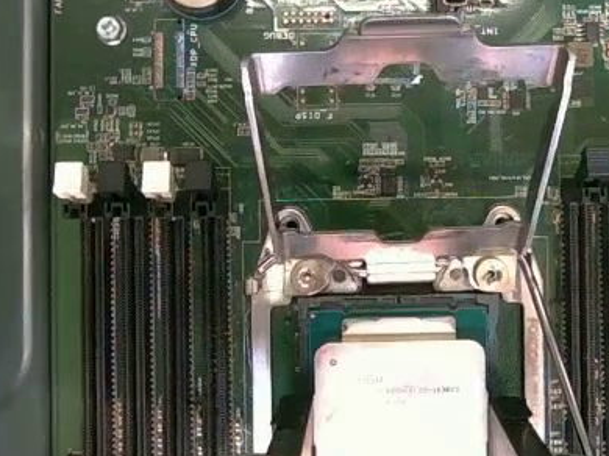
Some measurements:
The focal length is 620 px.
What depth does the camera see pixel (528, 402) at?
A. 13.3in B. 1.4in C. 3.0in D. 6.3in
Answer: D.
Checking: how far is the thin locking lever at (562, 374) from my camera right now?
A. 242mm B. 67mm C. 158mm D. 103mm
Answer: C.
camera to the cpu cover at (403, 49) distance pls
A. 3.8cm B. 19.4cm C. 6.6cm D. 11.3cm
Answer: D.
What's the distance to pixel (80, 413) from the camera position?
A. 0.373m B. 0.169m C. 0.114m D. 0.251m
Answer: B.
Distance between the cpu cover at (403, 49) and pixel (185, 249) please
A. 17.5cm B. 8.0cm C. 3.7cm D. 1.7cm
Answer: B.
